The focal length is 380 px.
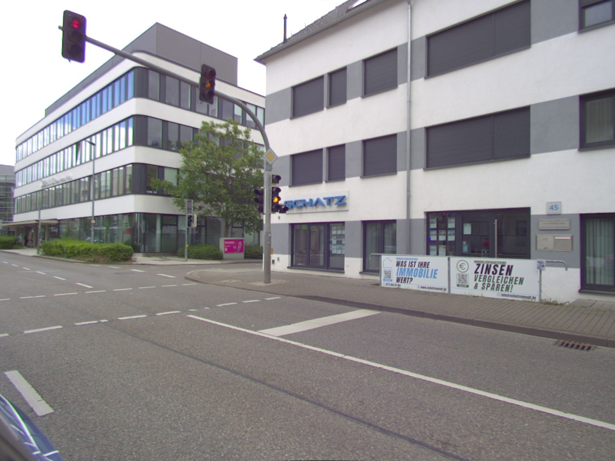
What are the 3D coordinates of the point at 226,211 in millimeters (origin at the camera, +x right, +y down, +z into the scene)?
(-5999, -1353, 28686)

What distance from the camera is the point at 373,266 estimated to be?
42.9ft

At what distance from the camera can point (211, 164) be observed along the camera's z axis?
2849 cm

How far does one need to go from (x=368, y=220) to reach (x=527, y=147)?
5.17 meters

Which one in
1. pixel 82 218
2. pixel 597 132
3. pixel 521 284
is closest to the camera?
pixel 521 284

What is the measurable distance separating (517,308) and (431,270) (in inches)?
86.6

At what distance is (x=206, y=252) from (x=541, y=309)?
979 inches

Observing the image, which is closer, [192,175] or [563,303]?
[563,303]

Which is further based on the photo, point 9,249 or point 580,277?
point 9,249

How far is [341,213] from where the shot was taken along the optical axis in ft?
44.8

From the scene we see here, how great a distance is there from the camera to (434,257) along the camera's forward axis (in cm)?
1144

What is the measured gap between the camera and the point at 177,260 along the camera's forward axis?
32.0 metres

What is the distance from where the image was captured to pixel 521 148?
9.72 metres

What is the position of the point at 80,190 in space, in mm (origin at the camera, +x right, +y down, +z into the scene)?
(-22306, -3791, 38744)

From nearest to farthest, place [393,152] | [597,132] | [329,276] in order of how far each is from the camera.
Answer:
[597,132] < [393,152] < [329,276]

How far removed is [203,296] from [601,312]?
991 cm

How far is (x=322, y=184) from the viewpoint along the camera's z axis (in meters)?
14.7

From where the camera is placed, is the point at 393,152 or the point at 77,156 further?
the point at 77,156

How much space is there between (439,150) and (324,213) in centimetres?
471

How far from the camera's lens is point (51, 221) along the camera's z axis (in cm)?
4473

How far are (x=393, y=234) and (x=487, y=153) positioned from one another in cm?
378

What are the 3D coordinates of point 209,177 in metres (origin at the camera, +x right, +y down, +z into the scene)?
(-7.36, -3.89, 29.32)

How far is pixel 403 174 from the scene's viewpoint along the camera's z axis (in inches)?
473
